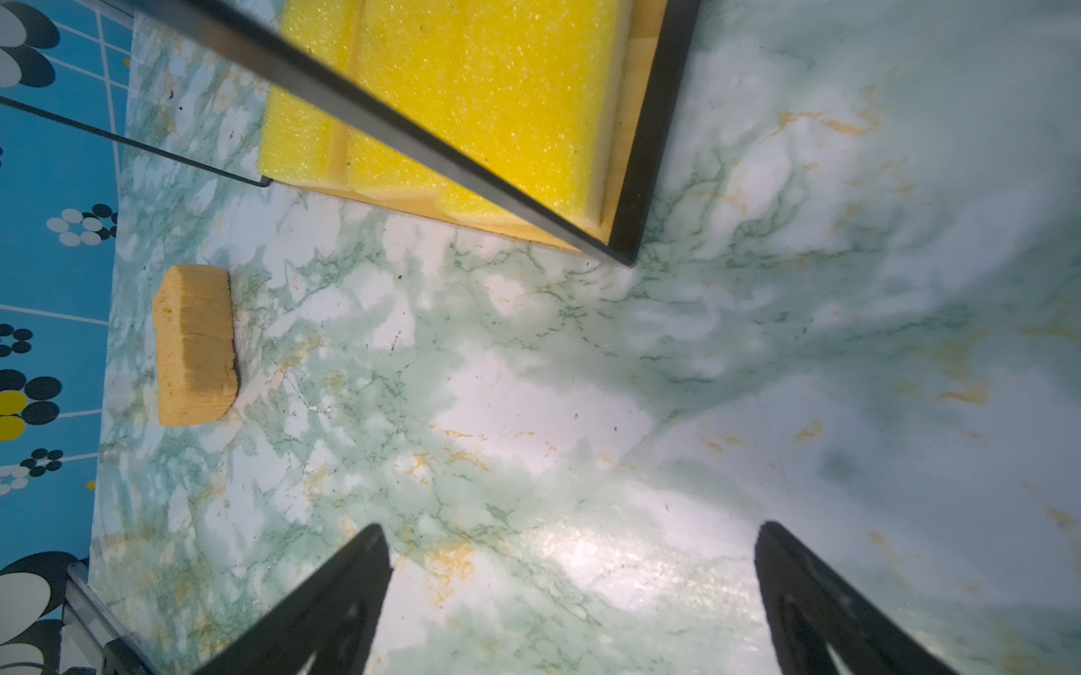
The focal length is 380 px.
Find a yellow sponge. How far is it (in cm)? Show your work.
Location: (193, 307)
Edge pixels: (190, 264), (199, 423)
Apparent span = √((199 - 190)² + (423 - 264)²) = 159 px
Actual span ≈ 11.7 cm
Distance from the camera = focal length × actual span / apparent span = 380 × 11.7 / 159 = 28.0 cm
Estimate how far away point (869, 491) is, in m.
0.111
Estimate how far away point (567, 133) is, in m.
0.130
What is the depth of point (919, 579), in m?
0.105
